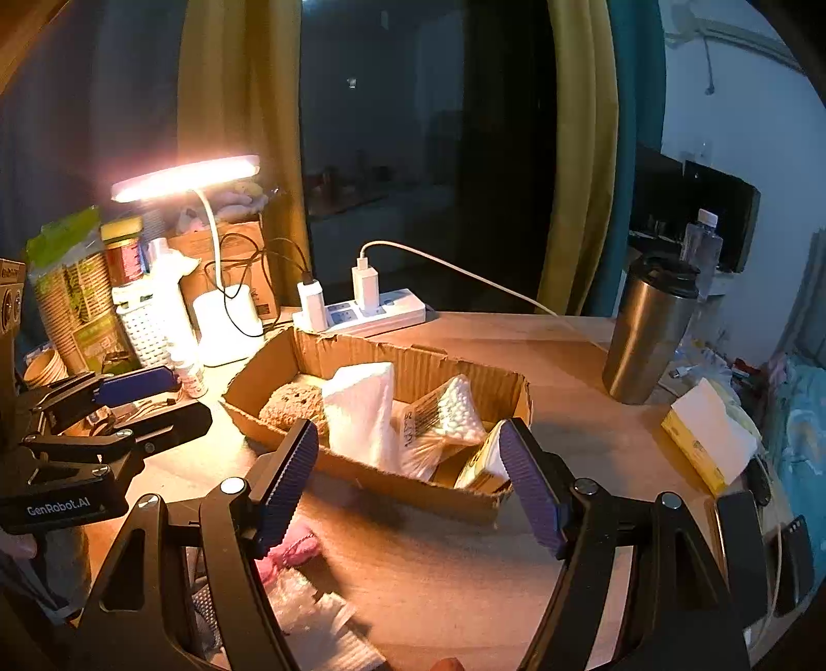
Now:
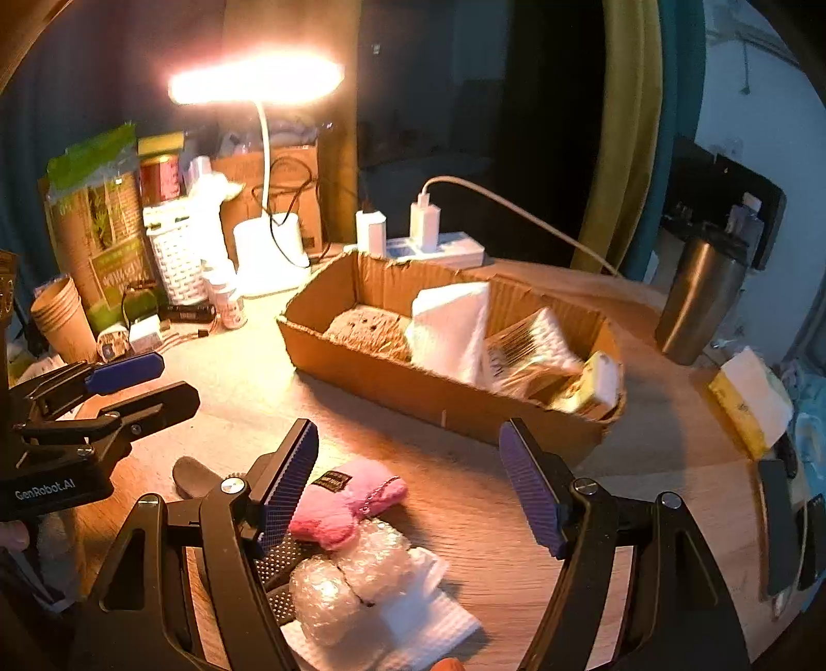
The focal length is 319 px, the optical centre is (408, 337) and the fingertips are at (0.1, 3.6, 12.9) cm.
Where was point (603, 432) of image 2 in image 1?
[494, 505]
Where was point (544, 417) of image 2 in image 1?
[433, 492]
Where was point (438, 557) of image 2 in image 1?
[346, 602]
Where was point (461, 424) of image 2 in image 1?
[375, 488]
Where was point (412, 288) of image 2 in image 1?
[339, 362]
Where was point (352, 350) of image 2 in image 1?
[273, 430]
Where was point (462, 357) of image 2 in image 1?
[371, 432]
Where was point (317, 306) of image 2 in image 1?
[257, 382]
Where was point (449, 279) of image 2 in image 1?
[372, 351]
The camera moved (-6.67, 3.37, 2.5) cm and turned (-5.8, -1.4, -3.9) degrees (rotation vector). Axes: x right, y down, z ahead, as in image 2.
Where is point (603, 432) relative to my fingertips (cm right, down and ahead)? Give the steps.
In image 1: (494, 505)
Lens distortion: too large to triangulate
Depth ~ 16.1 cm
Right of the camera ~ 11.9 cm
Down from the camera ~ 5.8 cm
Offset = (right, down, depth) - fingertips = (11.9, 5.8, 16.1) - (0.1, 3.6, 12.9) = (11.8, 2.2, 3.2) cm
Between the fingers? no
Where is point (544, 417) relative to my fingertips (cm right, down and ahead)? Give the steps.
In image 1: (433, 492)
Lens distortion: too large to triangulate
Depth ~ 17.5 cm
Right of the camera ~ 8.2 cm
Down from the camera ~ 4.8 cm
Offset = (right, down, depth) - fingertips = (8.2, 4.8, 17.5) - (0.1, 3.6, 12.9) = (8.1, 1.2, 4.6) cm
Between the fingers? no
